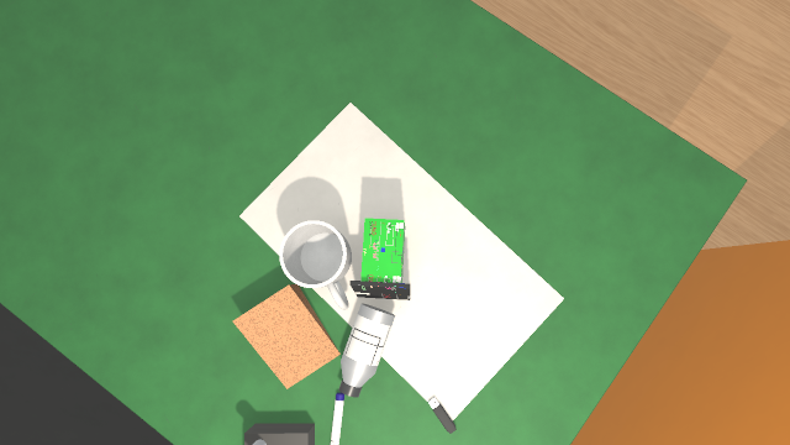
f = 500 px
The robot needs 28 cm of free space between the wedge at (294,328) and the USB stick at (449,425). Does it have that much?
No
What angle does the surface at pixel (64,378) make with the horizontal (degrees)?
90
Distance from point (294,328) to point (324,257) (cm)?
11
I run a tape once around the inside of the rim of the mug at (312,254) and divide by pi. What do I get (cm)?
8
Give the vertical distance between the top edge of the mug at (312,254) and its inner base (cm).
9
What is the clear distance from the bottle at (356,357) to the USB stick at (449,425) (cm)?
9
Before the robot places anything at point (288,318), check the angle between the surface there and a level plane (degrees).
24
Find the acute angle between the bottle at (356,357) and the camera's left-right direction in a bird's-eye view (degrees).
70
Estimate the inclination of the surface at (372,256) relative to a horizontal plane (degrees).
0
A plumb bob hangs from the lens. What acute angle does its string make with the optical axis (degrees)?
7
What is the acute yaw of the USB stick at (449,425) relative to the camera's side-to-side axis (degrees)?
55
